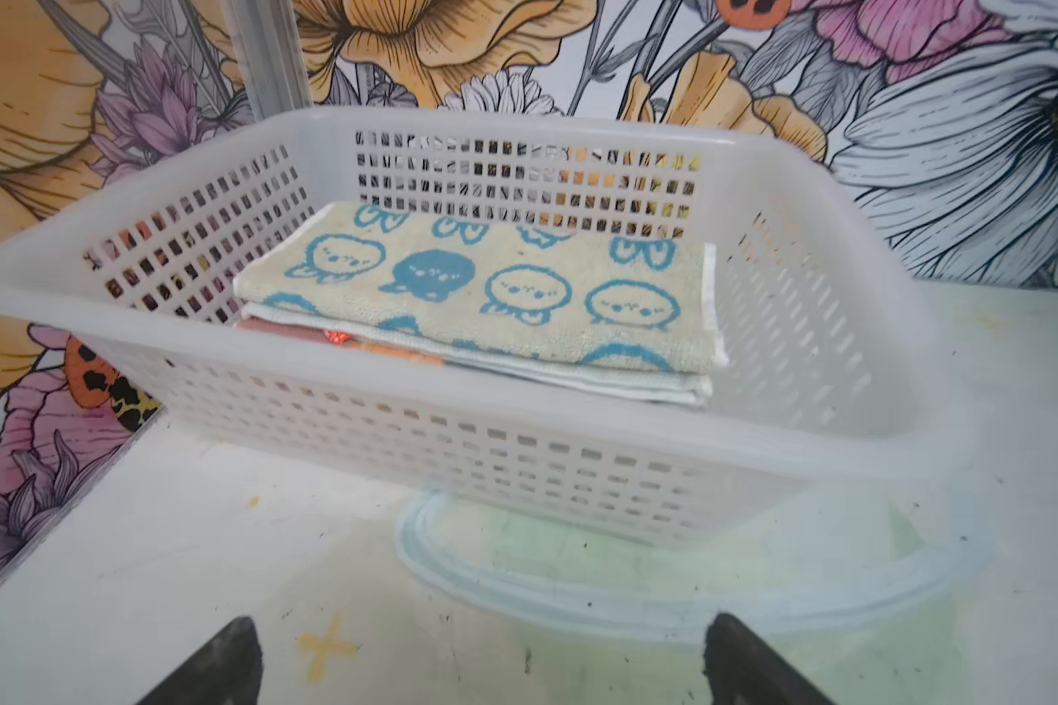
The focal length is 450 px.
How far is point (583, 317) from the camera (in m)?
0.238
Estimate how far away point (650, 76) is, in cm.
35.5
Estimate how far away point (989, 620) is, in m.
0.181
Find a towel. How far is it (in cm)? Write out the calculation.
Position in the image: (489, 288)
Edges: (257, 260), (714, 313)
Size in the image = √((714 − 257)² + (313 − 260)²) = 460 px
Real size ≈ 26.0 cm
Distance from the camera = focal length × real size ÷ size in the image = 450 × 26.0 ÷ 460 = 25.4 cm
